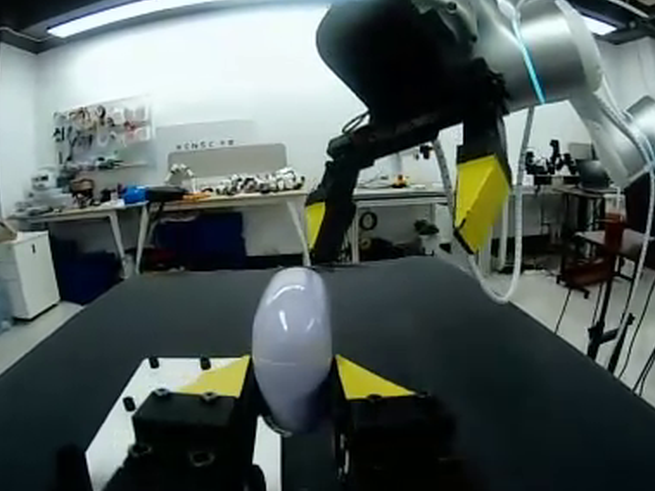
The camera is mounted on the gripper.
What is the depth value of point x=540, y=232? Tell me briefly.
Roughly 339 centimeters from the viewpoint.
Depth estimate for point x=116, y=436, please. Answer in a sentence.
The camera is 24 centimeters from point x=116, y=436.
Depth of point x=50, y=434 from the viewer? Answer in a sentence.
Its depth is about 23 centimeters.
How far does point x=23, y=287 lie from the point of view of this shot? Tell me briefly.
192 centimeters or so.
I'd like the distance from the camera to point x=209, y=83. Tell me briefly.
Approximately 291 centimeters.
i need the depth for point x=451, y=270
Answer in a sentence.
It's 68 centimeters away.
